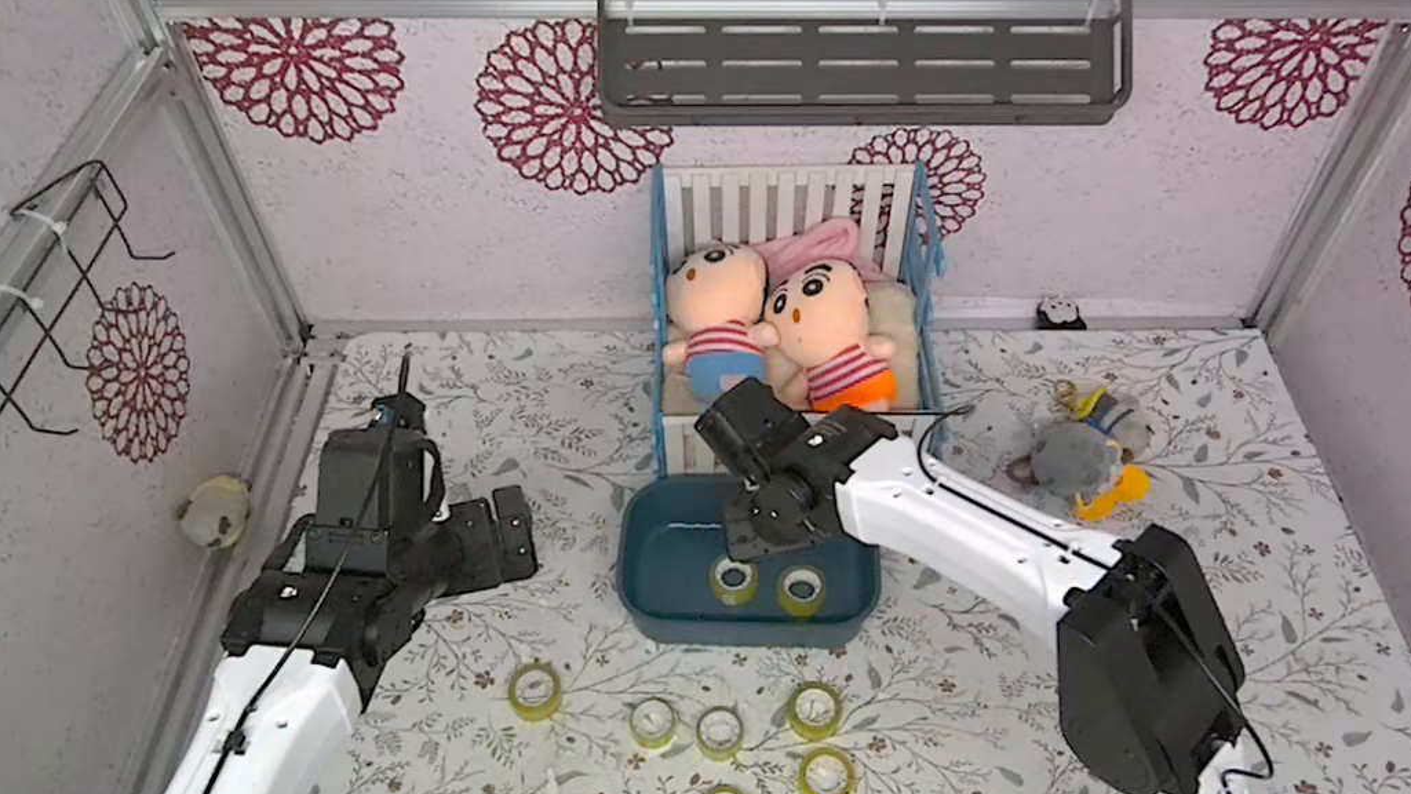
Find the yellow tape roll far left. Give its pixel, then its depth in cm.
(535, 691), 94.5 cm
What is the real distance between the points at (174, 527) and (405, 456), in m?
0.554
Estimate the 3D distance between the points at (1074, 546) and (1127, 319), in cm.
78.2
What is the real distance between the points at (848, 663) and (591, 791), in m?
0.259
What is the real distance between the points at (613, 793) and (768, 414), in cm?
37.5
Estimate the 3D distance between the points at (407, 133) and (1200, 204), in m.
0.878
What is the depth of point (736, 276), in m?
1.079
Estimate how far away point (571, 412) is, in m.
1.165
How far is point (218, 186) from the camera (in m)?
1.088
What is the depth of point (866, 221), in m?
1.157
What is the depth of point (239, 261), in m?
1.165
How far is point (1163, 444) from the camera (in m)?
1.133
